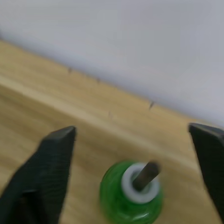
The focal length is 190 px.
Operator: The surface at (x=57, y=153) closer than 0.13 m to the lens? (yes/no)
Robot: Yes.
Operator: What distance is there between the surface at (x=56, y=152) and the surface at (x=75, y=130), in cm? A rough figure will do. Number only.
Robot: 3
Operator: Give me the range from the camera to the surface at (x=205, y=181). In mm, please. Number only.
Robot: 83
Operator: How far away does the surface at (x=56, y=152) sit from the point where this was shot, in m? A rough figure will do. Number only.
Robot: 0.07
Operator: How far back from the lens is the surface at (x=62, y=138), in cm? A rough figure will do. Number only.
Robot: 8
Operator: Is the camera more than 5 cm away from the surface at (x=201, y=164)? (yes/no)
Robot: Yes.
